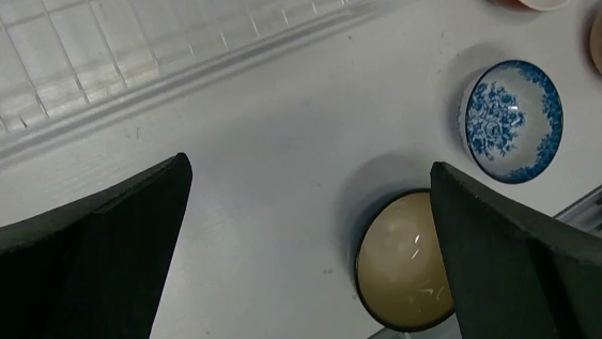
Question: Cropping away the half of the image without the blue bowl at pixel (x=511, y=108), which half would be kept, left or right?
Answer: Right

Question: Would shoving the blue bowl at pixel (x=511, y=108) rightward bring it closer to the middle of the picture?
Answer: No

